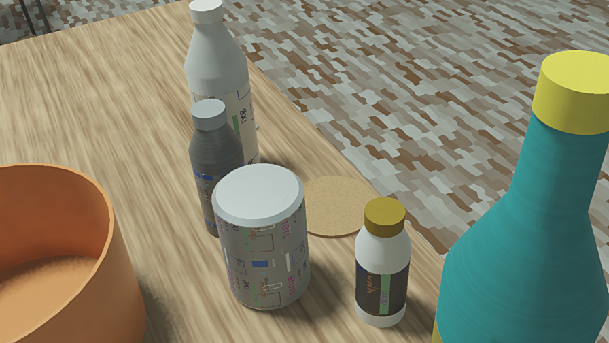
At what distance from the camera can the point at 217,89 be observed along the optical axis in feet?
1.776

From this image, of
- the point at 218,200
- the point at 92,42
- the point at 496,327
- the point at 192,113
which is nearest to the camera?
the point at 496,327

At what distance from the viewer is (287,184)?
1.485 ft

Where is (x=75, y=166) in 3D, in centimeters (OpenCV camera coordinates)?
(-26.8, -0.6, 66.5)

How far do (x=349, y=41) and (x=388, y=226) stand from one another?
6.198 feet

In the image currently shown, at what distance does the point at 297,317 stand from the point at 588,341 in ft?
0.904

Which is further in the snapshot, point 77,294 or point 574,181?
point 77,294

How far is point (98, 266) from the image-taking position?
1.282ft

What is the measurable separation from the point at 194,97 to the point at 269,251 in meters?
0.195

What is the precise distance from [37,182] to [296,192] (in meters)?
0.232

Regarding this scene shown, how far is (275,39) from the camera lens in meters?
2.259

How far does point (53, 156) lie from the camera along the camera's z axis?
0.682 metres

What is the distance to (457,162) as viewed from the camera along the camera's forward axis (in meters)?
1.617

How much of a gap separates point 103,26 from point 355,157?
0.880 metres

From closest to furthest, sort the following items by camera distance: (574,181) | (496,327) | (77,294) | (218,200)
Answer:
(574,181) < (496,327) < (77,294) < (218,200)

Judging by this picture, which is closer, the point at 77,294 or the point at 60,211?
the point at 77,294

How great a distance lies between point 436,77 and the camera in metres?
1.974

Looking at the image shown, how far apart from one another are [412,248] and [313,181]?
13.5 centimetres

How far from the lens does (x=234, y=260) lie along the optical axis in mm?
460

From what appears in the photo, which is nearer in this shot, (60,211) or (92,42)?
(60,211)

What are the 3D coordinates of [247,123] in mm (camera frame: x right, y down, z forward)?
(-59, -49, 582)

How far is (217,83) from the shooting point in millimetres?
537

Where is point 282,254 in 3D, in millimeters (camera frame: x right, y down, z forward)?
(-18, 66, 451)
